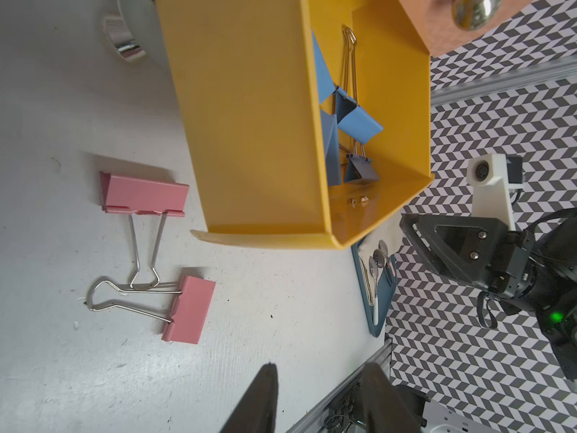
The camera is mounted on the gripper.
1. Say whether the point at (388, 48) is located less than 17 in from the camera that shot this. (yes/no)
Yes
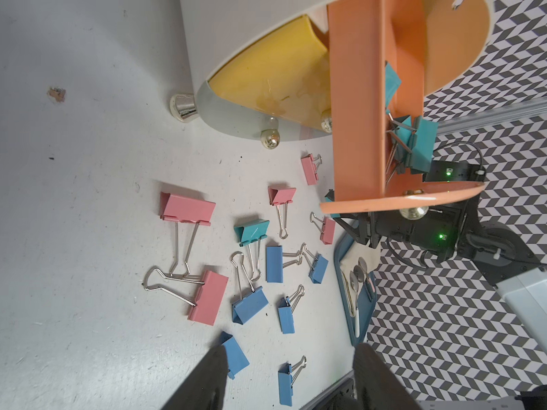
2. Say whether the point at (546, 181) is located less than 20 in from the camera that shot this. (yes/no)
No
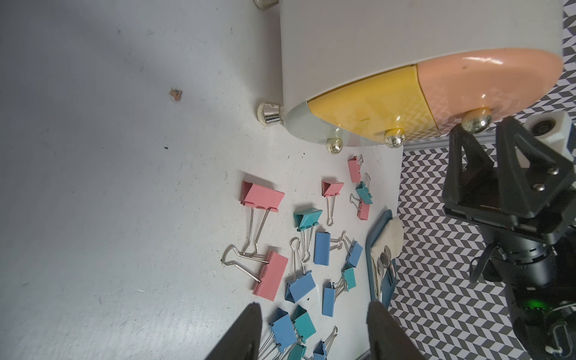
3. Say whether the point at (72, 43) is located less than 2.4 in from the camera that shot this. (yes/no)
No
